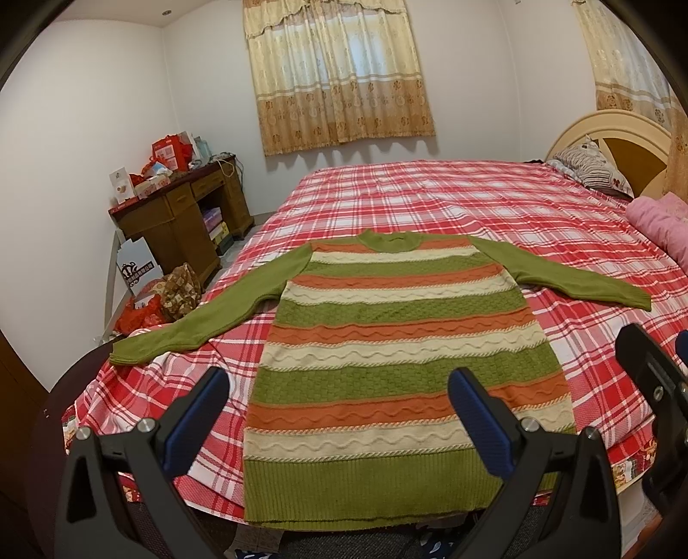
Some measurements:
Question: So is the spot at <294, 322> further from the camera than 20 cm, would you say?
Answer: yes

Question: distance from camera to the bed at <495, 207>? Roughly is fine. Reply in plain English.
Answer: The camera is 66 cm from the bed at <495, 207>.

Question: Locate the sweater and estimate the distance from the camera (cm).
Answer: <400, 344>, 32 cm

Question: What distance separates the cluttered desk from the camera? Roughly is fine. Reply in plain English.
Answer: It's about 142 cm away.

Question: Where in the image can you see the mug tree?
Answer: I'd need a view that shows the mug tree, and this one doesn't.

